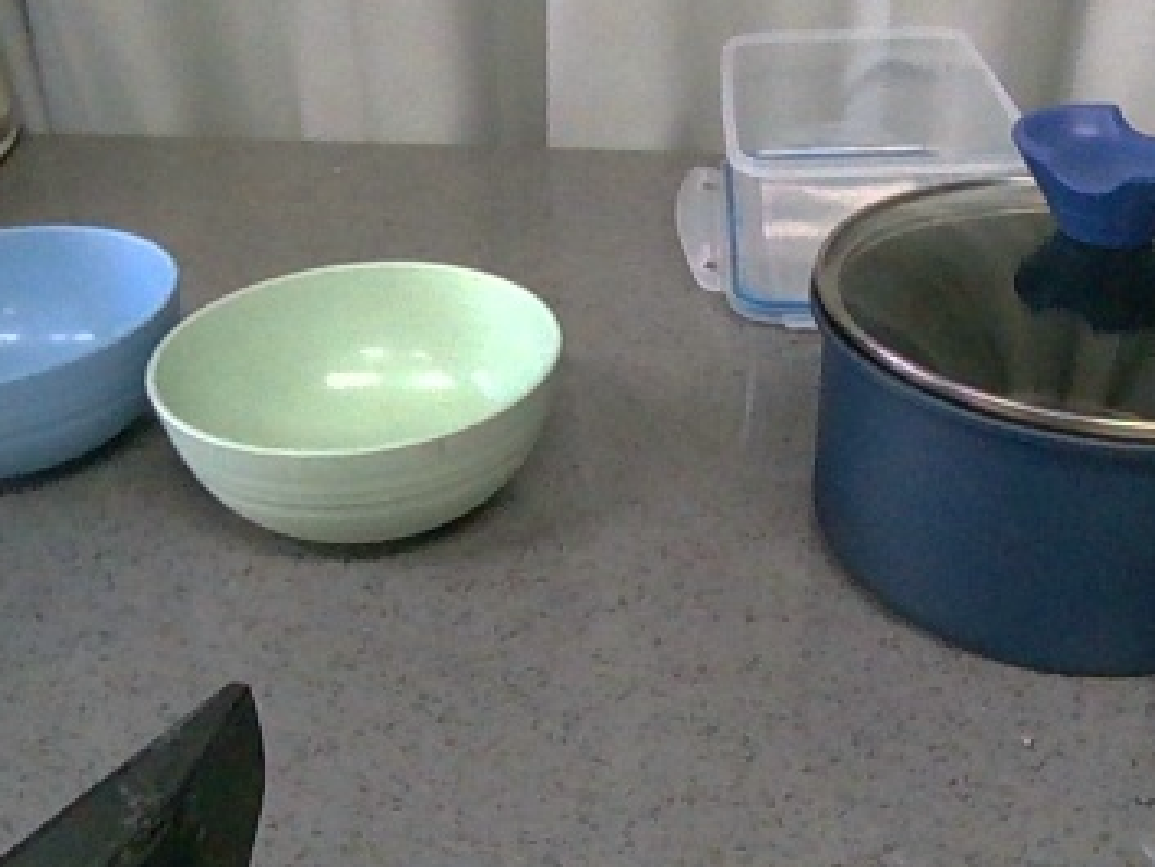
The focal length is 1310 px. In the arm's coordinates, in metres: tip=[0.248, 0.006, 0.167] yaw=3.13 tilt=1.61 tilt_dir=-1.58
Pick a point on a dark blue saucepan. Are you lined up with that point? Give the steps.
Dark blue saucepan: at (1130, 525)
Going straight down, the gripper lands: below the image
Offset right in the image ≈ 0.110 m
Offset up in the image ≈ 0.218 m
Image right, in the arm's axes = (cos(yaw), sin(yaw)) = (cos(3.13), sin(3.13)) = (-1.000, 0.012)
Image up, in the arm's axes = (-sin(yaw), cos(yaw)) = (-0.012, -1.000)
Move = offset right · image right + offset up · image up = 0.110 · (-1.000, 0.012) + 0.218 · (-0.012, -1.000) = (-0.113, -0.217) m
Target = tip + move = (0.248, 0.006) + (-0.113, -0.217) = (0.135, -0.211) m
Distance to move = √((-0.113)² + (-0.217)²) = 0.245 m
Lined up (within 0.02 m)? 0.245 ≥ 0.02, so no
